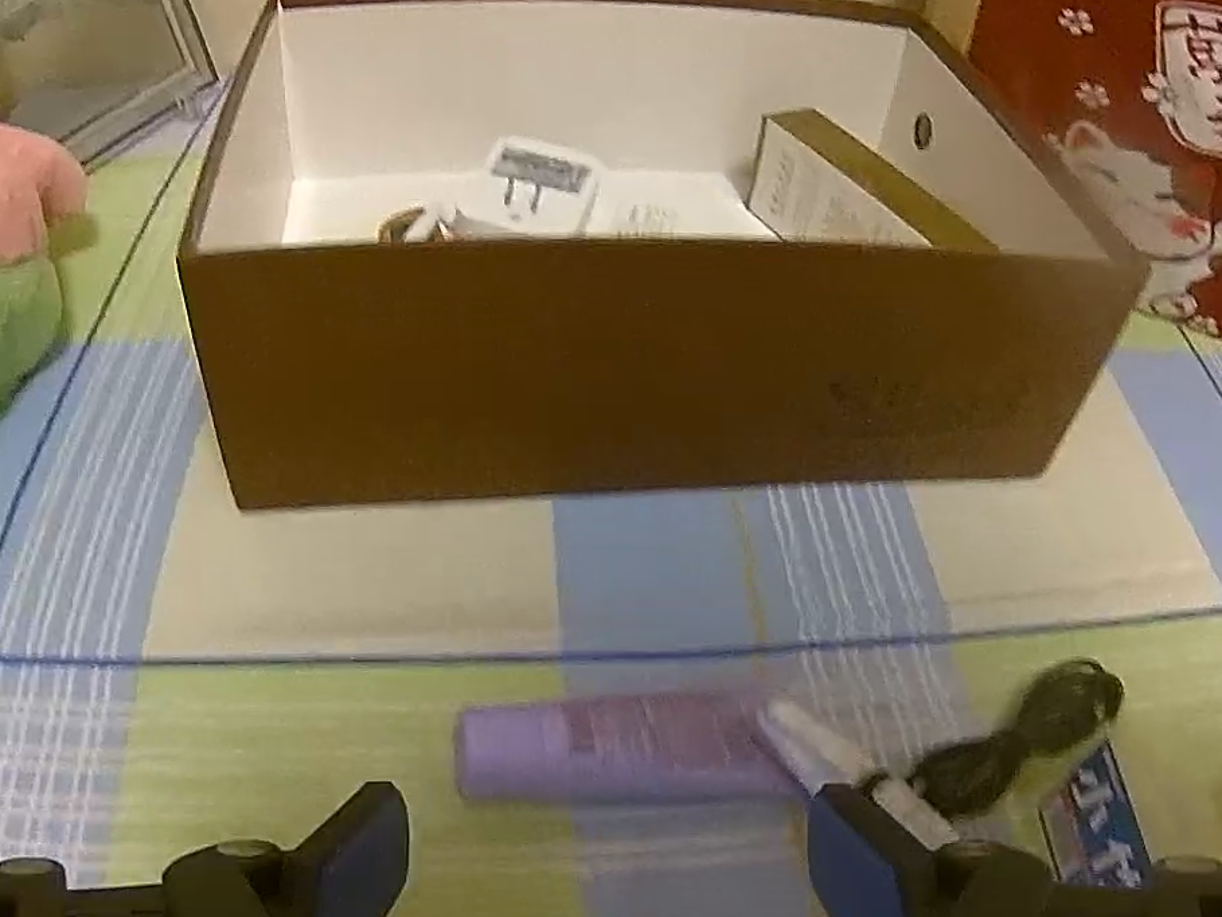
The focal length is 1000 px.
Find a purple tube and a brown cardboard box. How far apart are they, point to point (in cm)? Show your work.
Purple tube: pixel (624, 745), depth ~ 29.9 cm
Brown cardboard box: pixel (363, 369), depth ~ 31.5 cm
Difference in the image plane ~ 14.5 cm
Depth difference = 31.5 - 29.9 = 1.6 cm
Straight-line distance = sqrt(difference in the image plane**2 + depth difference**2) = sqrt(14.5**2 + 1.6**2) = 14.6 cm
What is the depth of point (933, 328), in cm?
33.5
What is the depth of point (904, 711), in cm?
33.9
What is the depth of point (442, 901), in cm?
28.1
